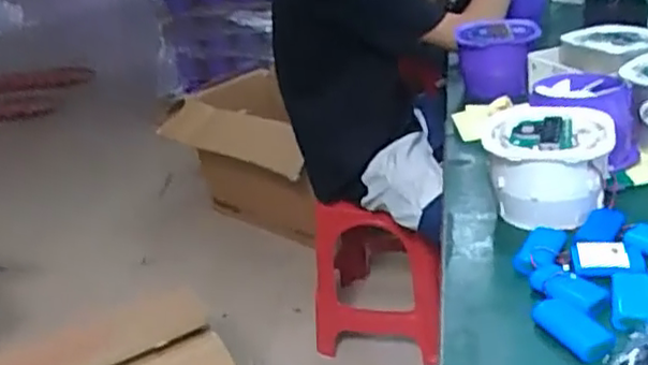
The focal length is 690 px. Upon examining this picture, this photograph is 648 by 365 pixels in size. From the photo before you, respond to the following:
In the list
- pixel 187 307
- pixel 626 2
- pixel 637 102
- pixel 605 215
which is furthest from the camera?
pixel 187 307

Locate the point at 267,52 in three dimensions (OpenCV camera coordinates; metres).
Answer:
(-0.230, -0.542, 2.917)

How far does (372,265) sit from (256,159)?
464 mm

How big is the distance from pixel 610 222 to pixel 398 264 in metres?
1.301

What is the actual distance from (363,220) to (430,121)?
0.267 meters

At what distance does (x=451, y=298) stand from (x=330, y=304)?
42.60 inches

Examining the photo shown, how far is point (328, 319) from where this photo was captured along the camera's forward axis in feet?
5.613

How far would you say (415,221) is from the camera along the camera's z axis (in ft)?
4.610

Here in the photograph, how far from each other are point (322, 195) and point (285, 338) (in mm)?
461

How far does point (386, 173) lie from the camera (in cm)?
145.9

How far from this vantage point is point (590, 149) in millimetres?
701

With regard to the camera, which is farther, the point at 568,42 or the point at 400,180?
the point at 400,180

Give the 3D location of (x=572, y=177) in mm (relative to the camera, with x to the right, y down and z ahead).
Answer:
(262, -5, 705)

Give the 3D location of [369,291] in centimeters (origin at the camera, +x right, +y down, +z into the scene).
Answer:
(13.8, 32.8, 205.7)

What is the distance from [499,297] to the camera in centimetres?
64.3

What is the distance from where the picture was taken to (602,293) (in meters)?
0.608

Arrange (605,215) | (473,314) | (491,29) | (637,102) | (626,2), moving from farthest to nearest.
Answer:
(626,2), (491,29), (637,102), (605,215), (473,314)

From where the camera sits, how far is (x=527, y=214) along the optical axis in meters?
0.737

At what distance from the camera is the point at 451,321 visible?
628 millimetres

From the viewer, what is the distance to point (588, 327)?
0.569 metres

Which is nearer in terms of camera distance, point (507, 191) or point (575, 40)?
point (507, 191)

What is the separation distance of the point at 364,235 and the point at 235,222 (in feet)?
1.661

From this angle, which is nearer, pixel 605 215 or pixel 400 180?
pixel 605 215
